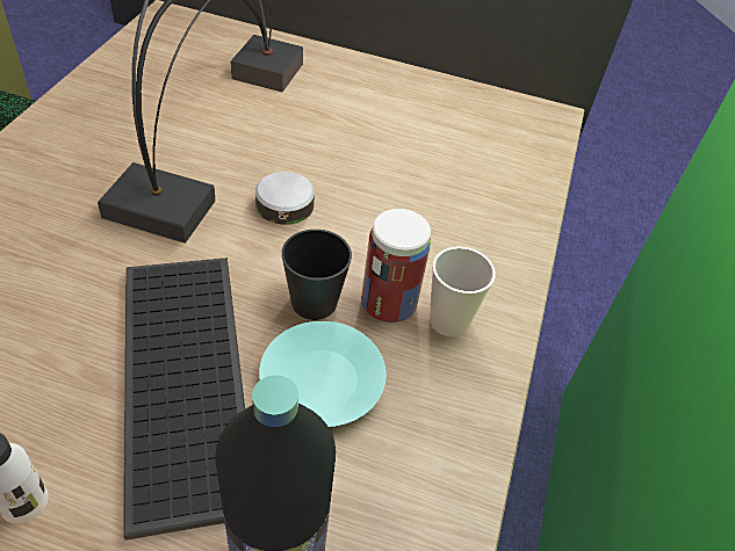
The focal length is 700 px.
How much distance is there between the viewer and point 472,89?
1.28m

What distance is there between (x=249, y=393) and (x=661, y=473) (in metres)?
0.57

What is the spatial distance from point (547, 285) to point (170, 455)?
1.780 ft

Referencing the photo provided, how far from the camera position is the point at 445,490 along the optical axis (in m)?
0.76

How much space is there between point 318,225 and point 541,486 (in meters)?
1.04

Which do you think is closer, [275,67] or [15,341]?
[15,341]

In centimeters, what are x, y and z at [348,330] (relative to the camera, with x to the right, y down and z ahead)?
(-2.3, 6.7, 86.4)

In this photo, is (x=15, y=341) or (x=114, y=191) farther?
(x=114, y=191)

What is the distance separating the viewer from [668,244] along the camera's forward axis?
4.189 feet

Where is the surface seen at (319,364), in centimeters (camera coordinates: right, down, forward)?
(-5.7, 10.8, 84.4)

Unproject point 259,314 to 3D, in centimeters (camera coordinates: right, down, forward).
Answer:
(-13.8, 5.0, 89.2)

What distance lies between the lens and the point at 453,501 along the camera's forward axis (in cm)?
74.7

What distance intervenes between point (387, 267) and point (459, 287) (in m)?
0.13

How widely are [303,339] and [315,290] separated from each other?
65 millimetres

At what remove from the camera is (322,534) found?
57.6cm

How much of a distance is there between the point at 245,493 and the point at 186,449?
11.19 inches

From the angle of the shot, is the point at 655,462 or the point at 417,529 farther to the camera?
the point at 655,462

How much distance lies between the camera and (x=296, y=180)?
1019 mm

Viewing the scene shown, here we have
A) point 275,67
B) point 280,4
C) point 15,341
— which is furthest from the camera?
point 280,4

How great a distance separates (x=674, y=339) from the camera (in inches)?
42.28

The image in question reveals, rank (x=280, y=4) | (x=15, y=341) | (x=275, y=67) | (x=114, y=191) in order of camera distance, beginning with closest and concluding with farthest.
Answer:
(x=15, y=341), (x=114, y=191), (x=275, y=67), (x=280, y=4)

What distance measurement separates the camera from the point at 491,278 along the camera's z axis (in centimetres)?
83.5

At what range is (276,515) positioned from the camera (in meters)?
0.49
